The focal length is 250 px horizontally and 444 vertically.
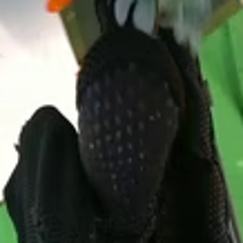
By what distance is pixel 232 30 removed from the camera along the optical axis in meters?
1.339

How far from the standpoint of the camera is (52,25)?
0.137 m

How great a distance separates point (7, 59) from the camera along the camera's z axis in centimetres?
13.6

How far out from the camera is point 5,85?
0.503ft

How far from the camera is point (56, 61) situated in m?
0.170

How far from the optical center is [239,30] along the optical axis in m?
1.335

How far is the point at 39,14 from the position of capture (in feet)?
0.409

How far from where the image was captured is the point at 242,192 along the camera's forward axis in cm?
128.8
